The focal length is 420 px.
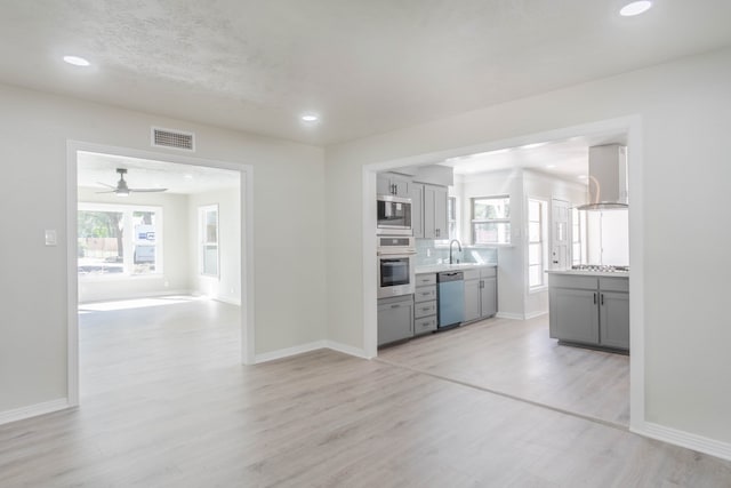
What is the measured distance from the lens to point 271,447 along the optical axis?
2.75m

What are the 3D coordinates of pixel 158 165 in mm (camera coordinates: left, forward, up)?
(3299, 6652, 1254)

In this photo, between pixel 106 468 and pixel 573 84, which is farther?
pixel 573 84

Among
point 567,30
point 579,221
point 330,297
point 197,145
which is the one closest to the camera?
point 567,30

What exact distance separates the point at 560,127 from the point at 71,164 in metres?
3.94

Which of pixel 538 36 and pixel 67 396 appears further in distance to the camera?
pixel 67 396

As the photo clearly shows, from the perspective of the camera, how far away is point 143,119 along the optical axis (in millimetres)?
3812

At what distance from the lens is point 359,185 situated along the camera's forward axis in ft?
16.1

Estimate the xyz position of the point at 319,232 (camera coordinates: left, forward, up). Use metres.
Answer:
(0.59, 5.29, 0.14)

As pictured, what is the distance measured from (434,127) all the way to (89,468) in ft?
12.4

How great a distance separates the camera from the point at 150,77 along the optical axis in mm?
2971

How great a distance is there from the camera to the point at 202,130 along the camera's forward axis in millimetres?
4223

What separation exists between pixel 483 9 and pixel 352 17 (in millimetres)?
679

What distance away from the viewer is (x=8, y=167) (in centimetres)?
316

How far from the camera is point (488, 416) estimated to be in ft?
10.5

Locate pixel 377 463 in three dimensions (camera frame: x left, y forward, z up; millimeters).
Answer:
(-73, 2549, -1337)

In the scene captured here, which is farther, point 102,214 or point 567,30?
point 102,214

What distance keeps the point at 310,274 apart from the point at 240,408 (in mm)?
2051

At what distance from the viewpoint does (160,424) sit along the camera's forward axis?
10.2ft

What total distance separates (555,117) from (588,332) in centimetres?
298

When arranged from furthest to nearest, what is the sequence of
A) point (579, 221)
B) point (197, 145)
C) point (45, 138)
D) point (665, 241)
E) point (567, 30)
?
point (579, 221)
point (197, 145)
point (45, 138)
point (665, 241)
point (567, 30)

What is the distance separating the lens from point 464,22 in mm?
2268

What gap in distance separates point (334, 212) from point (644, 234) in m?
3.31
